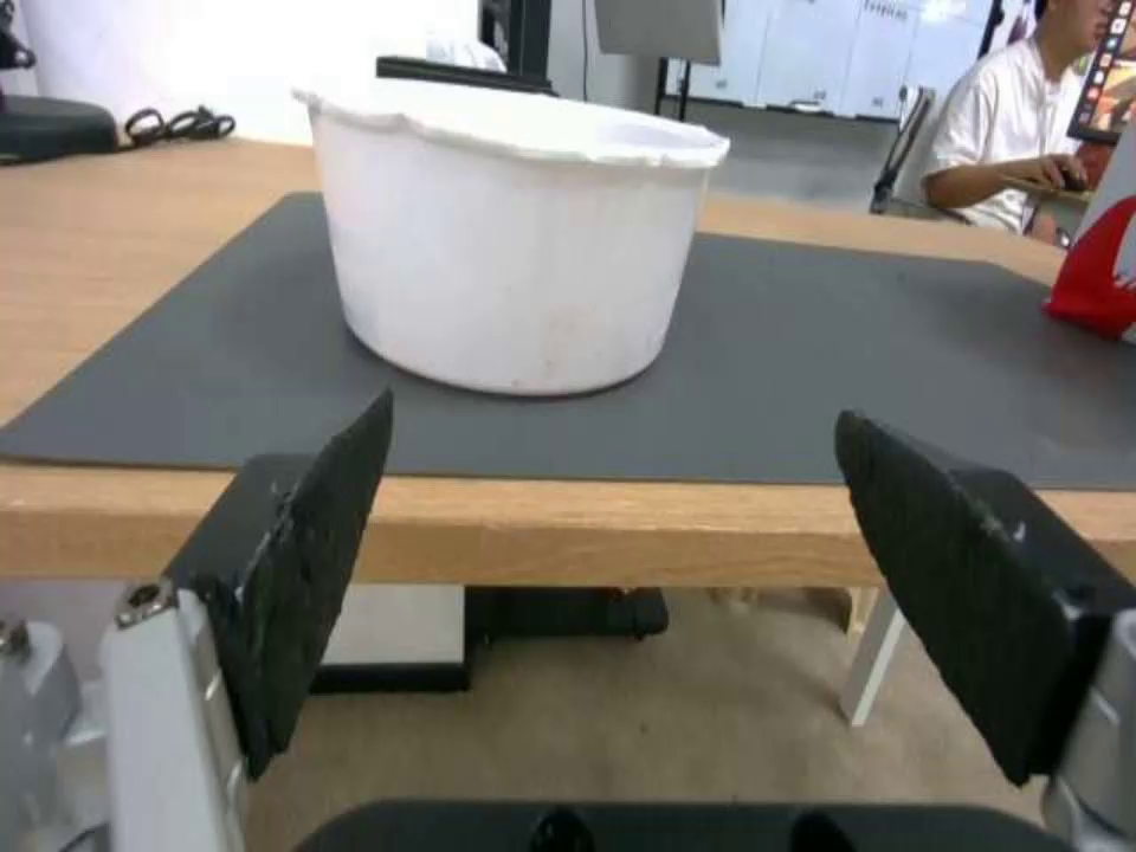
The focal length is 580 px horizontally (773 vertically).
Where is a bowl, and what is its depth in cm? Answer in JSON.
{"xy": [509, 247], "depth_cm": 25.7}
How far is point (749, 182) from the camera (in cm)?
313.2
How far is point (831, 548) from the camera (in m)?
0.262
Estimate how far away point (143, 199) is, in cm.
49.3
